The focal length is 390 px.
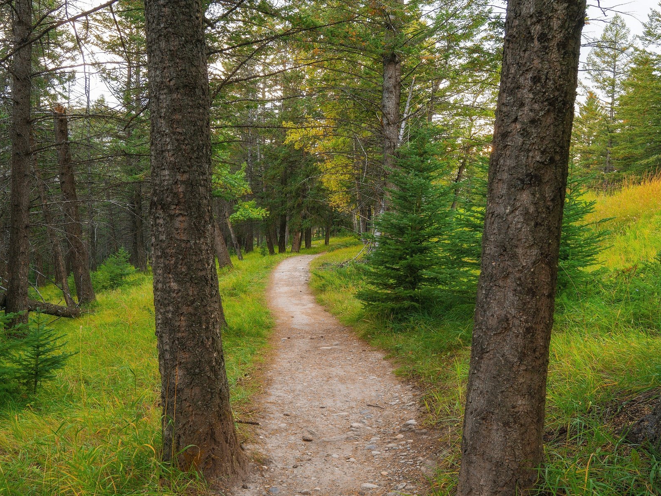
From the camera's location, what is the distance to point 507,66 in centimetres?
221

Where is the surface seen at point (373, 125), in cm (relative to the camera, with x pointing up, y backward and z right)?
(341, -1090, 121)

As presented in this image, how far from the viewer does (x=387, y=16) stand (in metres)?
9.03

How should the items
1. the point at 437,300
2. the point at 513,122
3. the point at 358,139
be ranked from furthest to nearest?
the point at 358,139 → the point at 437,300 → the point at 513,122

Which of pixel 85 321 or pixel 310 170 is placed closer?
pixel 85 321

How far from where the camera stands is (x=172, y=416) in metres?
3.00

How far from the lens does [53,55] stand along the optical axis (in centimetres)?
791

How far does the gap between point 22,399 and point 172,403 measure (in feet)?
9.25

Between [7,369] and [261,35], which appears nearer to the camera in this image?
[7,369]

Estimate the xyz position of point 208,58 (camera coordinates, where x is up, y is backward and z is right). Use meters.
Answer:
(3.51, -7.30, -2.25)

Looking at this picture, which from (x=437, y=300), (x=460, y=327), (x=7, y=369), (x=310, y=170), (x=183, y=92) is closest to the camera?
(x=183, y=92)

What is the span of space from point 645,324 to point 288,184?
23.5 meters

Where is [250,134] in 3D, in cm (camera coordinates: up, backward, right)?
(307, -1064, -216)

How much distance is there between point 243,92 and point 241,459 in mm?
7742

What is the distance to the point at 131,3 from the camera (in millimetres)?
6470

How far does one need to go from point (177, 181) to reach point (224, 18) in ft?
14.8

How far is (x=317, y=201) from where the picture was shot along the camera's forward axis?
2556cm

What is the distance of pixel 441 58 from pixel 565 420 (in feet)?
29.9

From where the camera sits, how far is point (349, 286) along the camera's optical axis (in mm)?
12130

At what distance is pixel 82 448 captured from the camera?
298 cm

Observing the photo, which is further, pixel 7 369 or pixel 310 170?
pixel 310 170

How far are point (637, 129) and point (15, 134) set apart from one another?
28.5m

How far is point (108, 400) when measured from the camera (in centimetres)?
430
